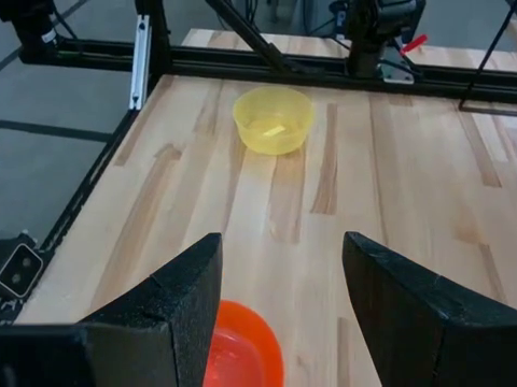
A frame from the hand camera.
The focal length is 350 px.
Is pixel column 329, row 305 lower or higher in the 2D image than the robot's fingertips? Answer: lower
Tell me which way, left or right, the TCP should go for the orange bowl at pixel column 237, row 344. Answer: left
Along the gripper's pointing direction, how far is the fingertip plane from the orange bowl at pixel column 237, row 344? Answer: roughly 0.163 m
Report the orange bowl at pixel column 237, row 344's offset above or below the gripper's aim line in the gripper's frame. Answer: down 0.194 m
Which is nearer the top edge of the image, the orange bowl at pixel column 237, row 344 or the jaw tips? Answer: the jaw tips
